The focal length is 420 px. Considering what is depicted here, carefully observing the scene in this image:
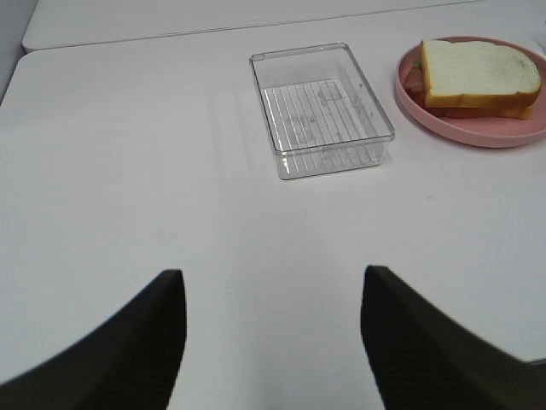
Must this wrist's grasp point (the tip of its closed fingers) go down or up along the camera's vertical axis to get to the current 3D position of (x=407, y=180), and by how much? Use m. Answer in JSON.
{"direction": "up", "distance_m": 0.038}

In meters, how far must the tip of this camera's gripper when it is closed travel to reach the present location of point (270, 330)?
0.26

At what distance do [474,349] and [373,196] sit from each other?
0.39 metres

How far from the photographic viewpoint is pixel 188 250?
0.42 m

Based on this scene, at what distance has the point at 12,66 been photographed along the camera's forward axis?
636mm

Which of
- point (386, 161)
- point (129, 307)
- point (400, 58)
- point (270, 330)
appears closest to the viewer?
point (129, 307)

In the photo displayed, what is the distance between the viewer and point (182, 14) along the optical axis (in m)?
0.73

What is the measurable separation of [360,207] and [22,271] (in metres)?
0.34

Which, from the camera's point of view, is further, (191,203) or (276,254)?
(191,203)

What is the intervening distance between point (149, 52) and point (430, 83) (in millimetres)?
413

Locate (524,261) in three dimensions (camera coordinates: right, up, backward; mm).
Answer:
(239, -71, -402)

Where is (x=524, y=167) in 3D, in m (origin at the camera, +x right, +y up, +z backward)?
(0.285, 0.021, -0.480)

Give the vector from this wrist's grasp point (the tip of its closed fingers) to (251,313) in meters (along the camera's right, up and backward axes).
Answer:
(-0.018, -0.081, -0.252)

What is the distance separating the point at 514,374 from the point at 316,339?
1.002ft

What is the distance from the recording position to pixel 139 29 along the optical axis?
2.287 ft

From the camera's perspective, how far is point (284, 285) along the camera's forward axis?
1.281 ft

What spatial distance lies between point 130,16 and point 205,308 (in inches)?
22.00

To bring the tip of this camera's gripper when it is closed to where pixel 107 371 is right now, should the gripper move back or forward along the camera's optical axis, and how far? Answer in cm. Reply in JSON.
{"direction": "back", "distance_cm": 5.1}

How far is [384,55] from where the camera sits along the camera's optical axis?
0.63 meters

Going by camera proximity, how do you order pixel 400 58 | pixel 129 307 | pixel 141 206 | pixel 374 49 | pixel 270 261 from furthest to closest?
1. pixel 374 49
2. pixel 400 58
3. pixel 141 206
4. pixel 270 261
5. pixel 129 307

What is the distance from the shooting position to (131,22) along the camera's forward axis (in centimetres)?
71.2

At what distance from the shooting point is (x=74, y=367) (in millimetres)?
71

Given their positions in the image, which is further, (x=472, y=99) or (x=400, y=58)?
(x=400, y=58)

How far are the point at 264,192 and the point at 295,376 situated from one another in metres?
0.19

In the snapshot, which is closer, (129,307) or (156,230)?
(129,307)

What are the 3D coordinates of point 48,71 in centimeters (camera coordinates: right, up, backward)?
(-32.8, 16.9, -62.4)

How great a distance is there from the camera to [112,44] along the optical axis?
66.8 centimetres
